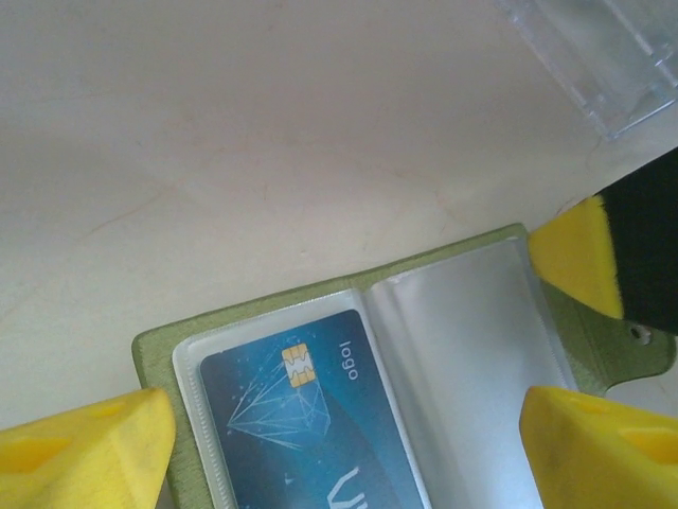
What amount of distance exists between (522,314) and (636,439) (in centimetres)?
10.6

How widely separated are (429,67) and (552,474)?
6.54 inches

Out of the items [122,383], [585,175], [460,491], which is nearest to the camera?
[122,383]

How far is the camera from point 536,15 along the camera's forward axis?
21.2 centimetres

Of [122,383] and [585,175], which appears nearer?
[122,383]

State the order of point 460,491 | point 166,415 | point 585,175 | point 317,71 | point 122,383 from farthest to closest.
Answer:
1. point 585,175
2. point 317,71
3. point 460,491
4. point 122,383
5. point 166,415

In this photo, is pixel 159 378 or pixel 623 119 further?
pixel 623 119

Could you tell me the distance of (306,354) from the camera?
0.135 metres

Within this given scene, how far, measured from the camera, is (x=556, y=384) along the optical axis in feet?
0.557

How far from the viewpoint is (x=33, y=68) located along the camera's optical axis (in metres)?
0.141

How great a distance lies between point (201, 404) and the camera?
0.129m

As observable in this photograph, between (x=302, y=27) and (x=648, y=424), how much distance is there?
176 millimetres

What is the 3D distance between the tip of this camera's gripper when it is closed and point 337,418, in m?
0.042

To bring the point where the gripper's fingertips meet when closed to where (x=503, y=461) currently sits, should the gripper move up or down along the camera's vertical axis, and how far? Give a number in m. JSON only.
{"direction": "down", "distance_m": 0.044}

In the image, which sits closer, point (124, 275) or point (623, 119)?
point (124, 275)

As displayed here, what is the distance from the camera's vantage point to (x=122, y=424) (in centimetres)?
7.5

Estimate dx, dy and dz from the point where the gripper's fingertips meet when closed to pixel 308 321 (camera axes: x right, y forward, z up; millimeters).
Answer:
(-12, 46, 12)

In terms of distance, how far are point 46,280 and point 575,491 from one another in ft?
0.488

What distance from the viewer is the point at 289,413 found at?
0.421ft

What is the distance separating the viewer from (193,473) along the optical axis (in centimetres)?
12.1

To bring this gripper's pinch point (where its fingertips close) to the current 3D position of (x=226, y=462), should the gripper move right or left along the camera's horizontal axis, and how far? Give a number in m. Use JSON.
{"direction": "left", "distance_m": 0.035}

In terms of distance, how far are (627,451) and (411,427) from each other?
3.62 inches

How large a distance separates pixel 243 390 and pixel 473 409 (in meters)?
0.088

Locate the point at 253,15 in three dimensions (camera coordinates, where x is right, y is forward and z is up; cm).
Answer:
(-3.5, 16.9, 9.7)

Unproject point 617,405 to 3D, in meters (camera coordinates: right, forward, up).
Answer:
(0.053, 0.078, -0.029)

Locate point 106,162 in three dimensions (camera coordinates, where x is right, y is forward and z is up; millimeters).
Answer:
(-80, 141, 31)

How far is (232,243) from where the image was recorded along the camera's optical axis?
0.147m
